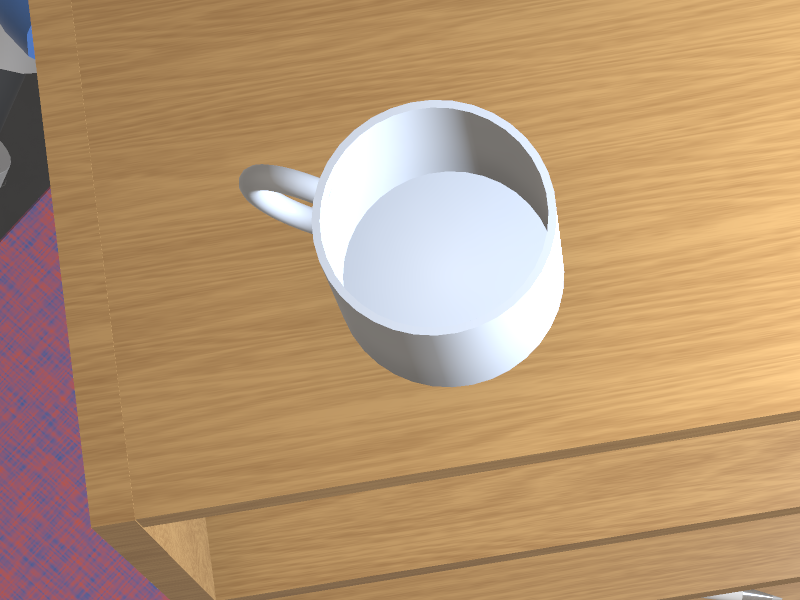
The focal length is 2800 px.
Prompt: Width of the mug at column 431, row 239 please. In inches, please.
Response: about 3.6 inches

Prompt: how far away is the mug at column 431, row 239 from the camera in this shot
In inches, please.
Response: about 43.5 inches

